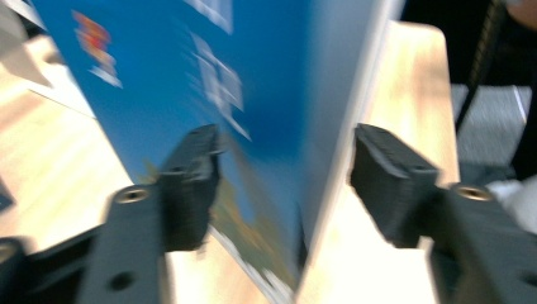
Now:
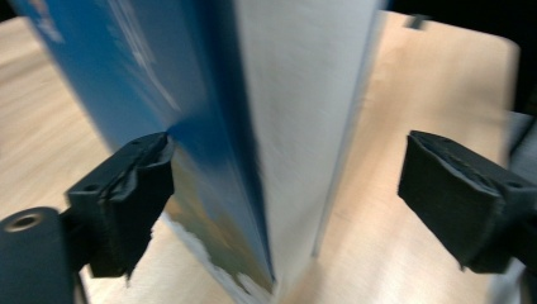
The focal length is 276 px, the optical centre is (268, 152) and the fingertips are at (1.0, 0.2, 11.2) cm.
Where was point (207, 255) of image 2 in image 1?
[238, 253]
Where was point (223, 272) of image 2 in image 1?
[252, 268]
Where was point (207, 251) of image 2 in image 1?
[238, 250]
